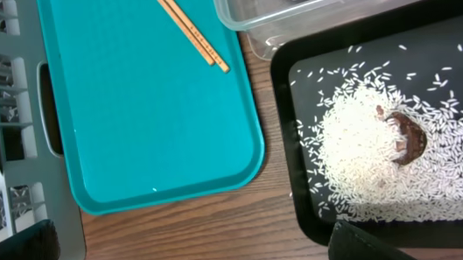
For the fingers to line up with the teal tray at (163, 137), the hand should shift 0.040 m left.
The separation between the fingertips and the black tray at (427, 234) measures 0.250 m.
To be level with the teal tray at (163, 137), the gripper must still advance 0.262 m.
